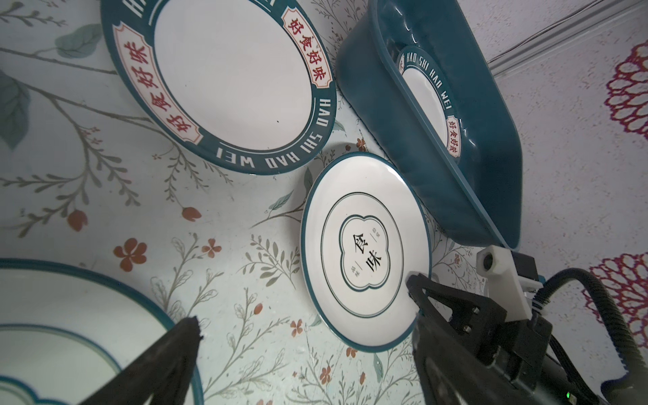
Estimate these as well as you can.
> For someone facing the lens head-on, which arm, left or right, would have to reach across their body to touch the dark teal plastic bin @ [469, 187]?
Right
> With columns numbered from the left edge, is the column shift that would bring the lettered plate @ [79, 324] to the centre negative or positive?
Positive
